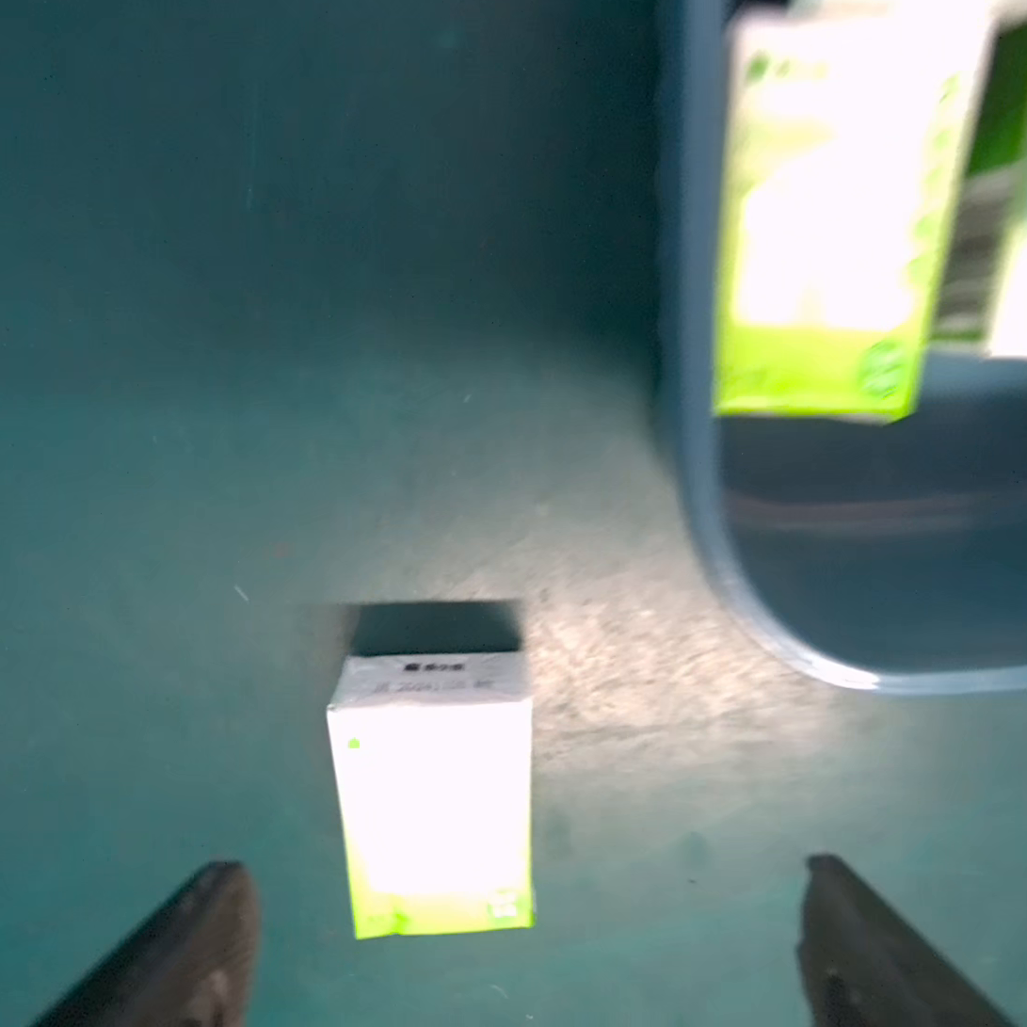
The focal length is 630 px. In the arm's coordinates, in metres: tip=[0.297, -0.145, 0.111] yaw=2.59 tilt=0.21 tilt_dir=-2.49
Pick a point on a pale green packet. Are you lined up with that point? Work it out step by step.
Pale green packet: pixel (857, 88)
Spot straight below the gripper: (507, 585)
Gap right in the image ≈ 0.070 m
Gap up in the image ≈ 0.113 m
Image right, in the arm's axes = (cos(yaw), sin(yaw)) = (cos(2.59), sin(2.59)) = (-0.852, 0.524)
Image up, in the arm's axes = (-sin(yaw), cos(yaw)) = (-0.524, -0.852)
Move = gap right * image right + gap up * image up = 0.070 * (-0.852, 0.524) + 0.113 * (-0.524, -0.852) = (-0.119, -0.060) m
Target = tip + move = (0.297, -0.145) + (-0.119, -0.060) = (0.178, -0.205) m
Distance to move = sqrt((-0.119)^2 + (-0.060)^2) = 0.133 m
Lined up (within 0.02 m)? 0.133 >= 0.02, so no
